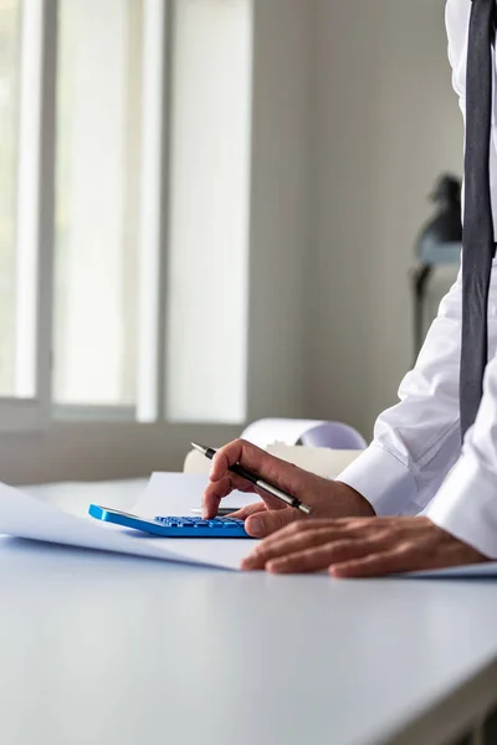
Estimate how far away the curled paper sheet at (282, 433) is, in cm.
297.1
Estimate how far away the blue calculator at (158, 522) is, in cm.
176.7
